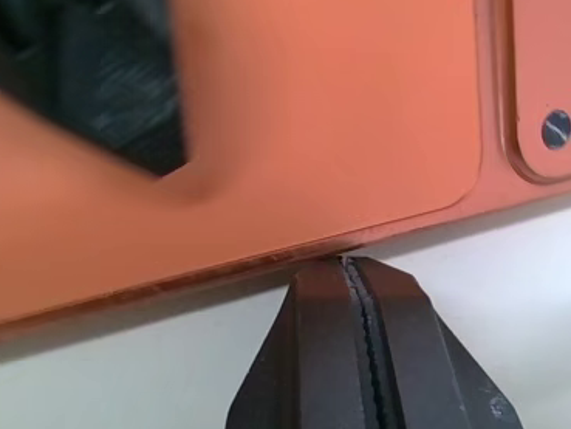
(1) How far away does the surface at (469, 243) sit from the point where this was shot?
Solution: The depth is 11.0 centimetres.
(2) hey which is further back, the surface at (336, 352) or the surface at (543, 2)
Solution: The surface at (543, 2) is more distant.
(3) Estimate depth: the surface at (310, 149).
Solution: It's roughly 8.9 centimetres from the lens.
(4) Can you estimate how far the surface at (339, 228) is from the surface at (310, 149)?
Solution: I get 1.3 centimetres.
